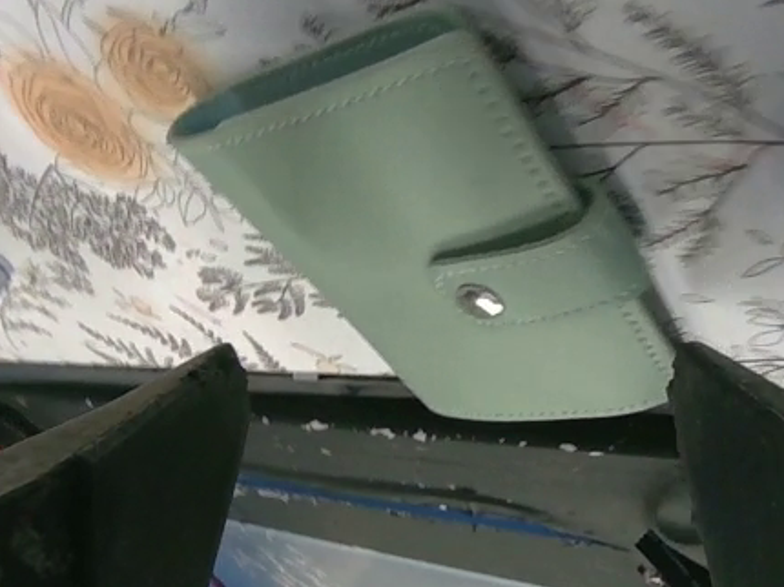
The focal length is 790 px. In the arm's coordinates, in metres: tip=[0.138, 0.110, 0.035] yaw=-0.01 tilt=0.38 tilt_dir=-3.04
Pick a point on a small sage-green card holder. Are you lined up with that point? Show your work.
Small sage-green card holder: pixel (372, 152)
Where the gripper would land: (489, 286)
Gap right in the picture ~ -0.023 m
Gap up in the picture ~ 0.029 m
Picture right, in the arm's axes = (cos(yaw), sin(yaw)) = (cos(-0.01), sin(-0.01)) = (1.000, -0.010)
Picture up, in the arm's axes = (-sin(yaw), cos(yaw)) = (0.010, 1.000)
Move = gap right * picture right + gap up * picture up = -0.023 * (1.000, -0.010) + 0.029 * (0.010, 1.000) = (-0.023, 0.029) m
New position = tip + move = (0.138, 0.110) + (-0.023, 0.029) = (0.115, 0.139) m
Distance to move = sqrt((-0.023)**2 + 0.029**2) = 0.037 m
Lined up (within 0.02 m)? 0.037 >= 0.02, so no
